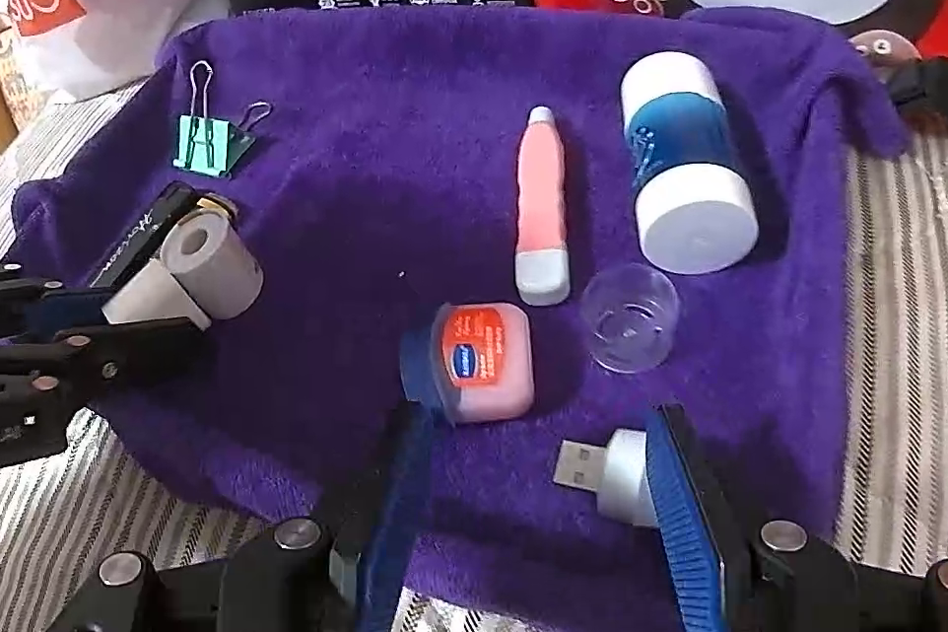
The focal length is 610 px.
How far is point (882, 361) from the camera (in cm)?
16.6
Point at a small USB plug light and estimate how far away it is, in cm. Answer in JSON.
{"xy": [613, 466], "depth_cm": 13.6}
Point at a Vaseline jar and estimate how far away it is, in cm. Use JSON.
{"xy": [480, 359], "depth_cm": 15.9}
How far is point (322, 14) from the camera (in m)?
0.27
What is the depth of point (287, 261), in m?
0.22
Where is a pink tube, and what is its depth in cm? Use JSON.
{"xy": [544, 207], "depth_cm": 19.9}
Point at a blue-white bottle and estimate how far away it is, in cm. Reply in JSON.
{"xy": [685, 167], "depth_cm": 17.0}
